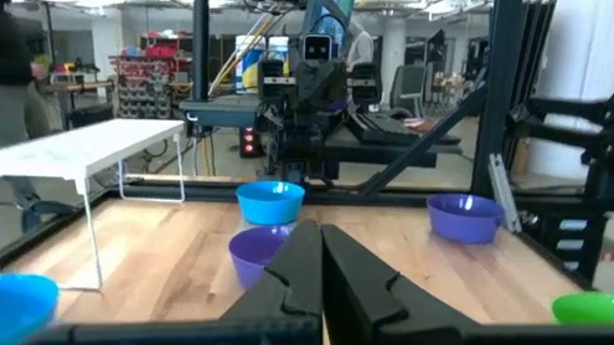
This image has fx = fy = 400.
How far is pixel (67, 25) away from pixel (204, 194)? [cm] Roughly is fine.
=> 433 cm
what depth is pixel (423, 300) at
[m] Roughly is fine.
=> 0.07 m
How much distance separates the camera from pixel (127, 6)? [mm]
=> 3990 mm
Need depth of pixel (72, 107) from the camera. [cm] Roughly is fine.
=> 347 cm
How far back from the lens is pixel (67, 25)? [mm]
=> 3982 mm
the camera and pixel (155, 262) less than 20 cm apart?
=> No
